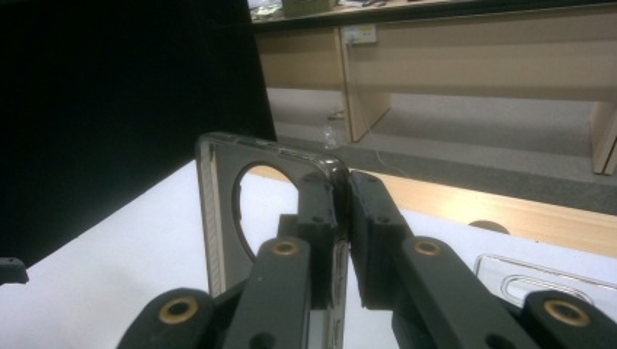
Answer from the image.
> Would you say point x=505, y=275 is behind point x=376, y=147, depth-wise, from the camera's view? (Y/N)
N
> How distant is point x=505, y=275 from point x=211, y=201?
12.0 inches
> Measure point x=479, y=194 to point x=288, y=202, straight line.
10.8 inches
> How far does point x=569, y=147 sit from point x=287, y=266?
79.5 inches
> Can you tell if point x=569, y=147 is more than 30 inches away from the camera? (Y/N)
Y
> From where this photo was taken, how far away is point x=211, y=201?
6.9 inches
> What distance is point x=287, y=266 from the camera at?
2.5 inches
